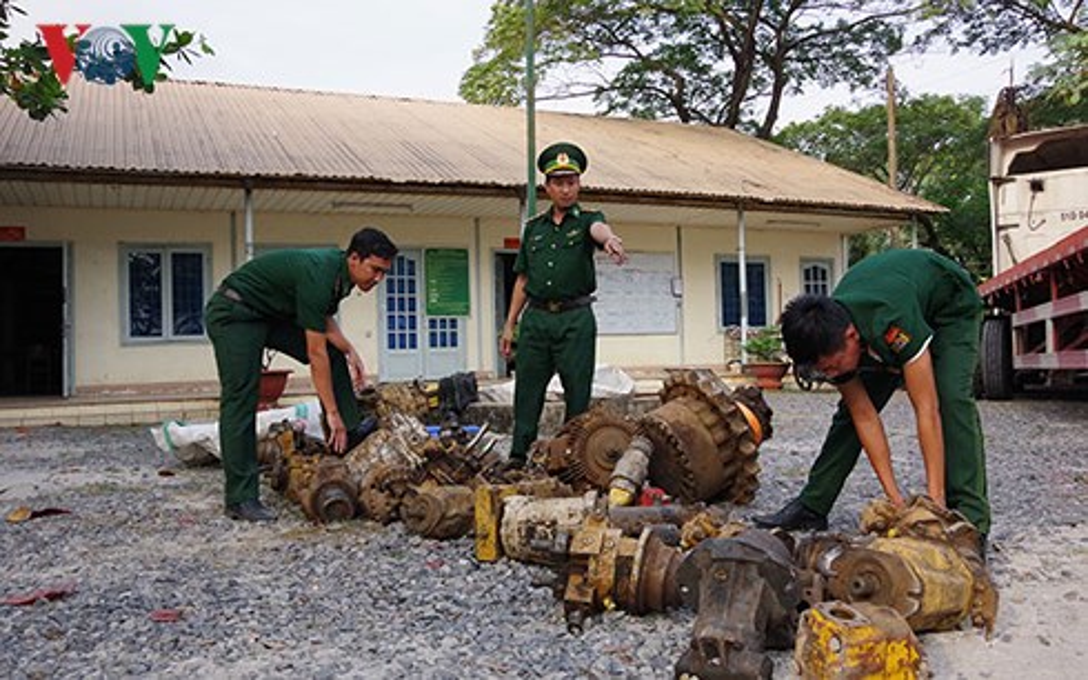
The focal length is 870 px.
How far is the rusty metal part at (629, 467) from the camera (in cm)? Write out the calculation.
Edge pixels: (638, 435), (622, 506)
Real size ≈ 29.5 cm
Size in the image = sqrt((638 - 622)^2 + (506 - 435)^2) = 73 px
Depth = focal length * real size / size in the image = 870 * 29.5 / 73 = 351.6 cm
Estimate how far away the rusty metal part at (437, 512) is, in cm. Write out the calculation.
Edge pixels: (400, 512), (474, 512)
Real size ≈ 30.4 cm
Size in the image = 474 - 400 = 74 px
Depth = focal length * real size / size in the image = 870 * 30.4 / 74 = 357.4 cm
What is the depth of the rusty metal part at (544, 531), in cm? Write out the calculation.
Edge pixels: (503, 509), (597, 509)
Real size ≈ 33.6 cm
Size in the image = 597 - 503 = 94 px
Depth = focal length * real size / size in the image = 870 * 33.6 / 94 = 311.0 cm
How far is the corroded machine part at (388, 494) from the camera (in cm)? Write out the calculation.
Edge pixels: (385, 465), (385, 524)
Real size ≈ 26.1 cm
Size in the image = 524 - 465 = 59 px
Depth = focal length * real size / size in the image = 870 * 26.1 / 59 = 384.9 cm
